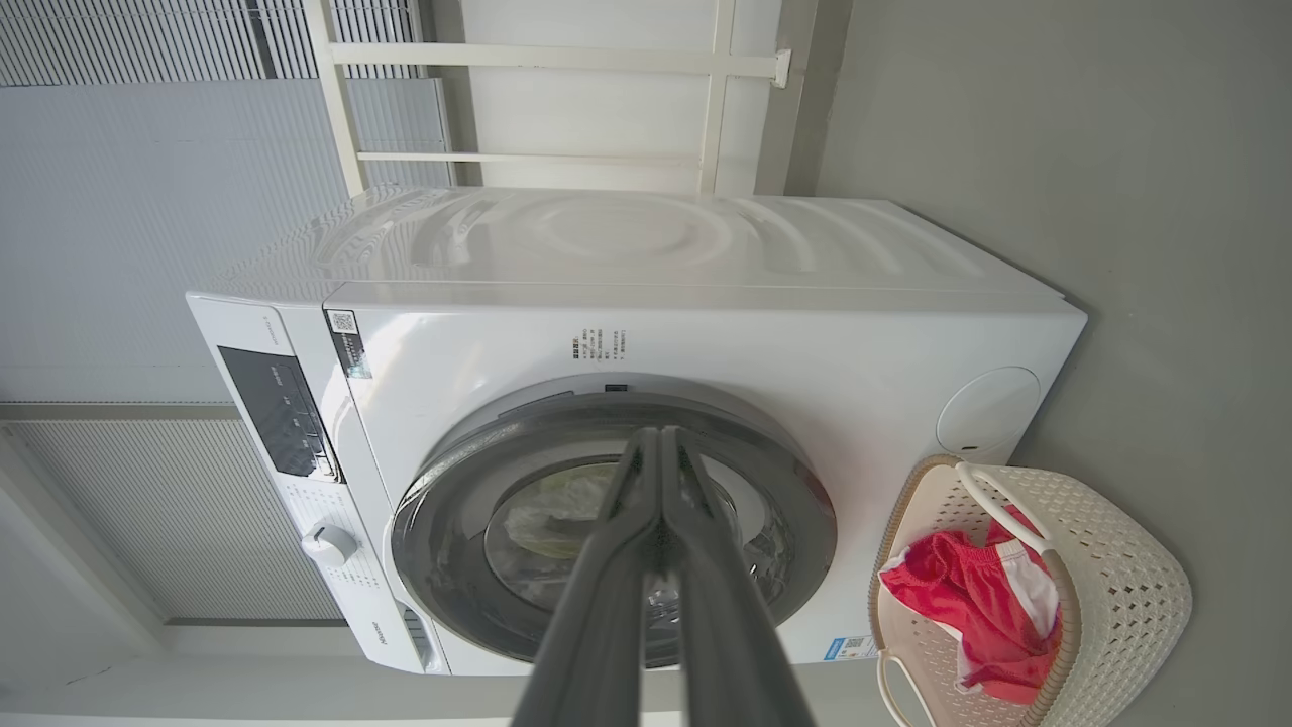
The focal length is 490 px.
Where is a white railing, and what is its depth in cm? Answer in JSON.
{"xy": [715, 64], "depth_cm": 109.3}
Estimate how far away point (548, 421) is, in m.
0.42
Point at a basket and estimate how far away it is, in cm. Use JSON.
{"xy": [1114, 572], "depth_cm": 36.4}
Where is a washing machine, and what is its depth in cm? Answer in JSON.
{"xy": [468, 329], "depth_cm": 42.8}
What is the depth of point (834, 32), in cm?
96.2
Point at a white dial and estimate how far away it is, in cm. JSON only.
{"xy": [329, 546], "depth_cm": 58.6}
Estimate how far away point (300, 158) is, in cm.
116.9
